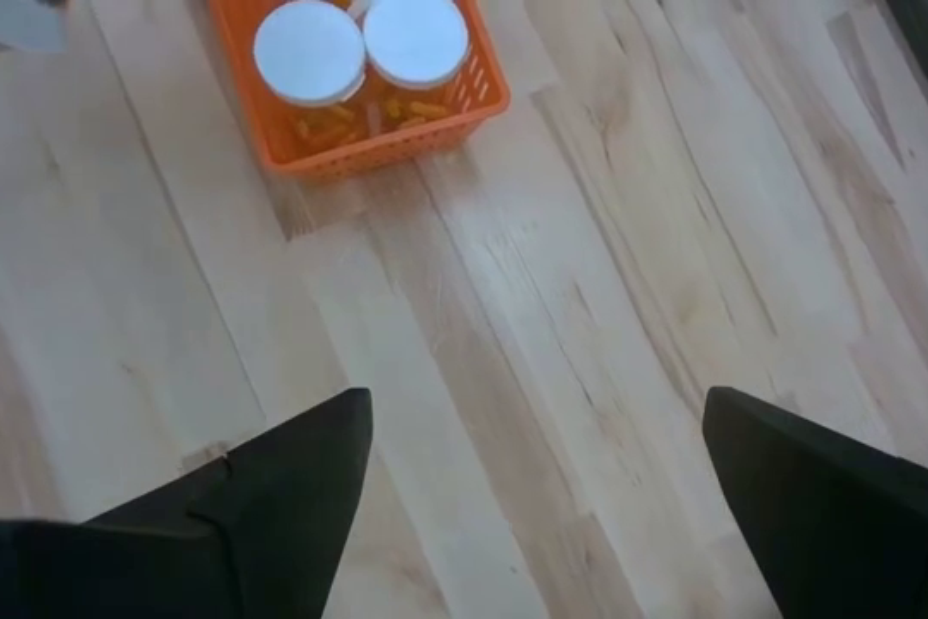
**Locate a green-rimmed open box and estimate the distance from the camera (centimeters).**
not found

